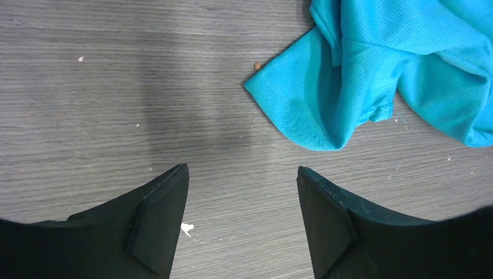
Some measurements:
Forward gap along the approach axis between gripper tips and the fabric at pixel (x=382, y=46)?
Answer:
Around 2.1 in forward.
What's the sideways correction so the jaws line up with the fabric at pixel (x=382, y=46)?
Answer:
3.3 in to the right, roughly.
